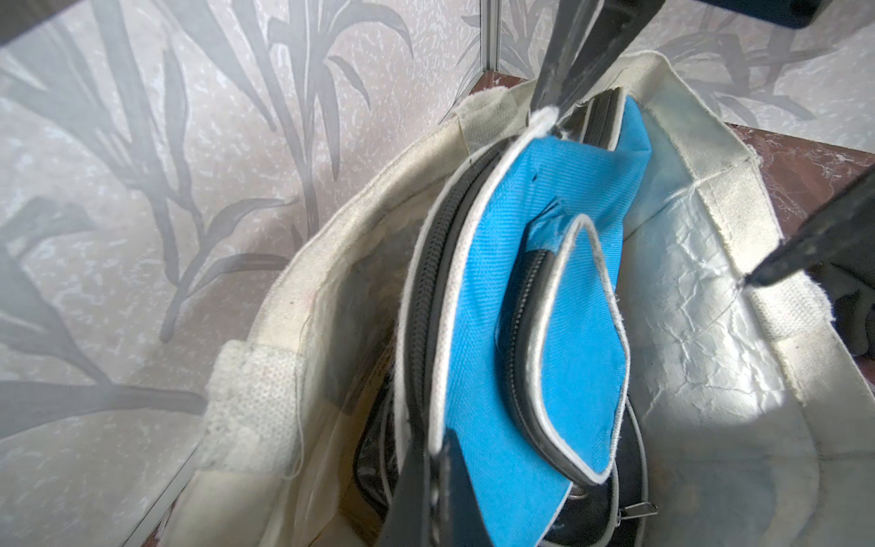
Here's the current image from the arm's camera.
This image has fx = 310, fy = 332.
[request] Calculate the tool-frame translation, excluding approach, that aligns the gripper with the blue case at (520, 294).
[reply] Right: 2.9 cm, up: 3.4 cm
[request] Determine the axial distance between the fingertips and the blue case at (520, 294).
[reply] 2.9 cm
